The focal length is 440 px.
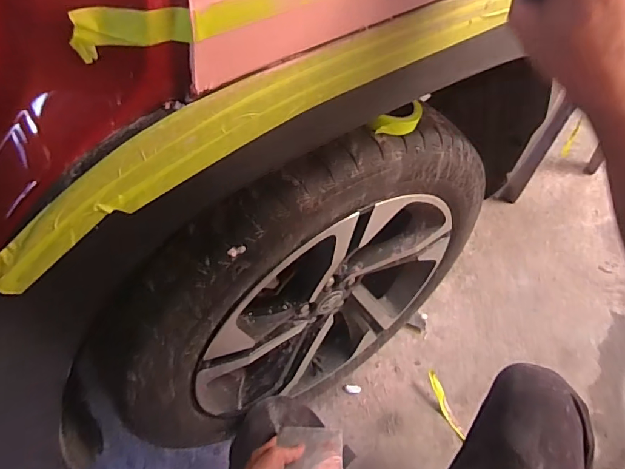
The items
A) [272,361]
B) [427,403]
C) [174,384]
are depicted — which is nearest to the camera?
[174,384]

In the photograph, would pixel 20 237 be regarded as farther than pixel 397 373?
No

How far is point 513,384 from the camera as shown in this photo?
0.622m

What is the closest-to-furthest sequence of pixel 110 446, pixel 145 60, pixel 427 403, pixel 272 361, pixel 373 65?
pixel 145 60 → pixel 373 65 → pixel 272 361 → pixel 110 446 → pixel 427 403

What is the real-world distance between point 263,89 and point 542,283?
3.828 ft

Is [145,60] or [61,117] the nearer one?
[145,60]

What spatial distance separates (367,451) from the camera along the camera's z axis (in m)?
0.923

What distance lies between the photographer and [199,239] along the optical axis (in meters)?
0.450

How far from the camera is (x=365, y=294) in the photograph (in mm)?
801

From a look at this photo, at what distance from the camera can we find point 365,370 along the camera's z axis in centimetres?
102.7

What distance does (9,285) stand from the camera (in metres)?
0.288

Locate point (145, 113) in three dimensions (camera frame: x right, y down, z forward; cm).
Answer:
(-10.4, -7.7, 27.4)

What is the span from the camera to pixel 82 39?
24.0 centimetres

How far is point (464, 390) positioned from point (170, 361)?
748 mm

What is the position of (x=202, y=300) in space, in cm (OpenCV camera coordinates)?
(-11.5, 6.8, 47.1)

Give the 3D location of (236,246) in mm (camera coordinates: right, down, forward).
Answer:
(-77, 11, 454)

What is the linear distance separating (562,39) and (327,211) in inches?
11.16

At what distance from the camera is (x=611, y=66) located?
0.869 ft

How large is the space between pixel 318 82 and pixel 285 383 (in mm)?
610

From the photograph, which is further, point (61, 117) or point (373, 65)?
point (373, 65)

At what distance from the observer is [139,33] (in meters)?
0.238

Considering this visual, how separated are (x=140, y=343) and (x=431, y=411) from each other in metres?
0.712

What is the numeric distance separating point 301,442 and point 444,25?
0.593 meters
